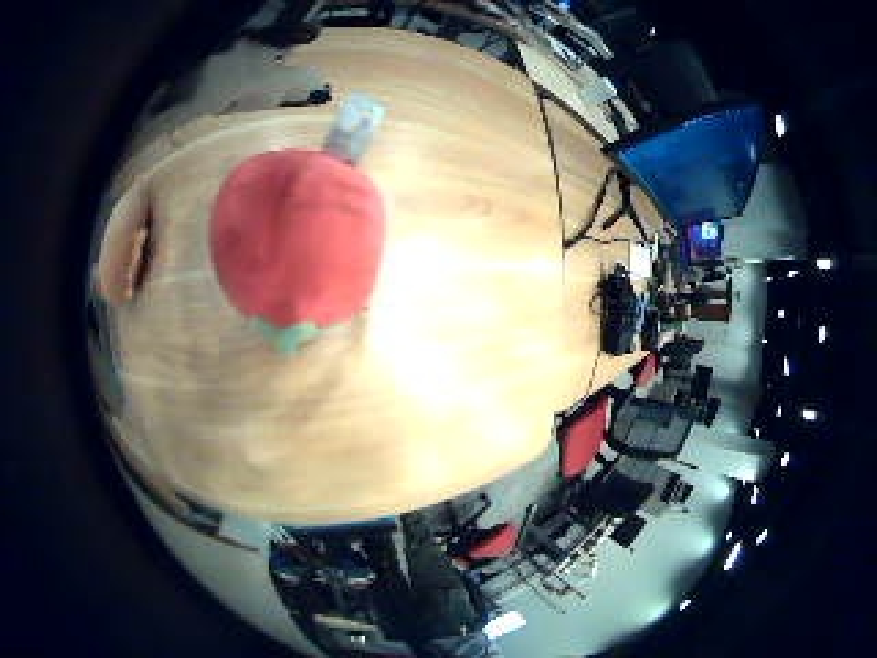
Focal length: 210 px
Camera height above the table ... 19.5 centimetres.
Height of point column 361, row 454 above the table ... 0.0 centimetres.
